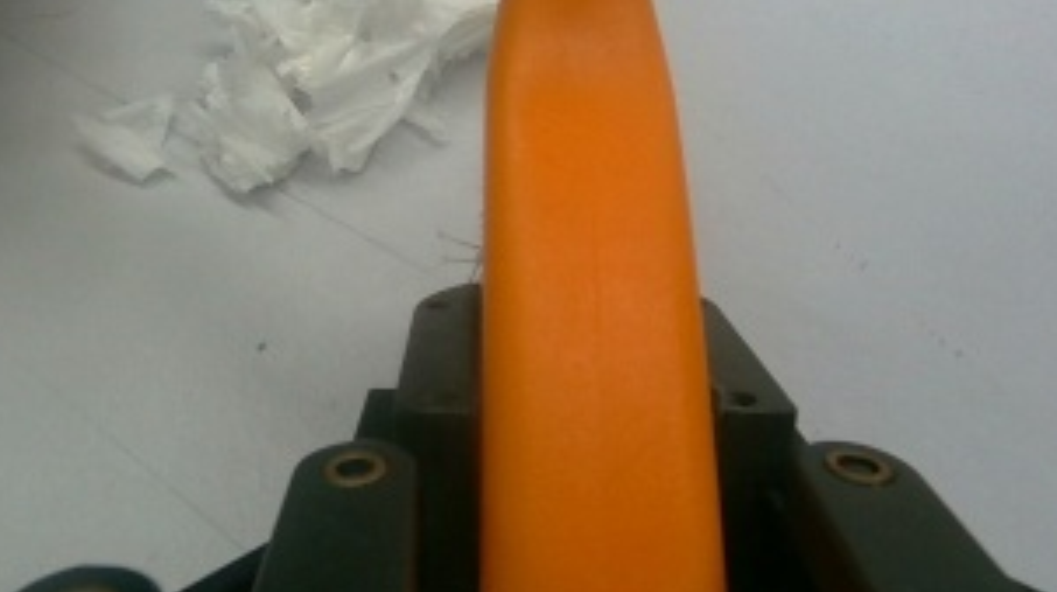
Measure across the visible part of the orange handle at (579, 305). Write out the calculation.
Actual size ≈ 2.3 cm
Opposite edges: (483, 308), (699, 302)
Apparent size = √((699 - 483)² + (308 - 302)²) = 216 px
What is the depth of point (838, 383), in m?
0.202
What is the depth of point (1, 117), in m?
0.287
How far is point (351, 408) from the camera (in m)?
0.209
